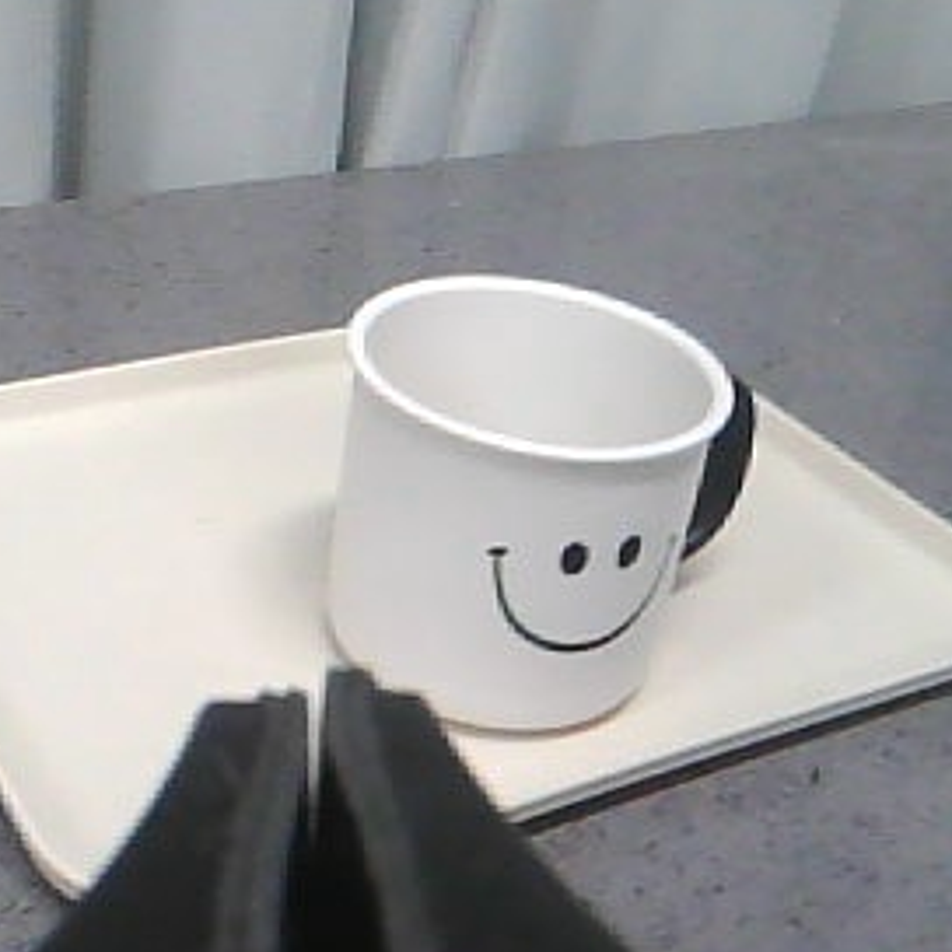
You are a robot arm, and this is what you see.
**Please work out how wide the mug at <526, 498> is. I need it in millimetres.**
roughly 85 millimetres

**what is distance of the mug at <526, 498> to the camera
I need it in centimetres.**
38.1 centimetres.

